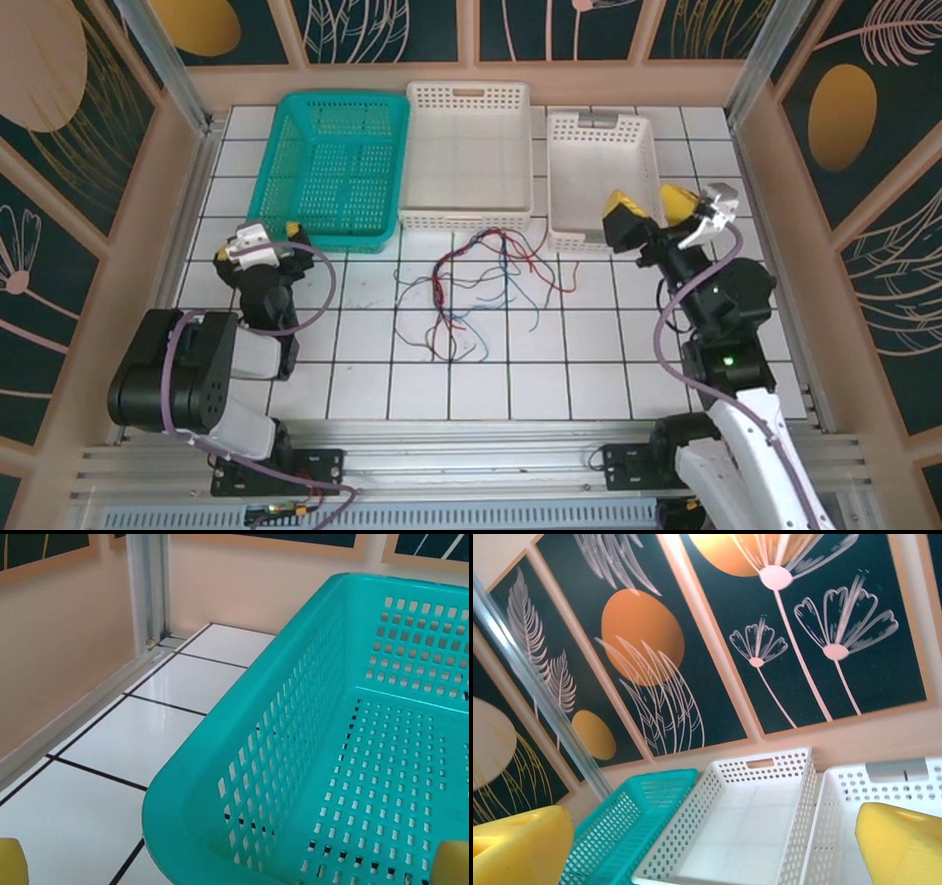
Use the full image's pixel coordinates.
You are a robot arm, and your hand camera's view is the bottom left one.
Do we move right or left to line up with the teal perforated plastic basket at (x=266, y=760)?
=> Right
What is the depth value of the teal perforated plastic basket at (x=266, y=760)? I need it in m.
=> Approximately 0.207 m
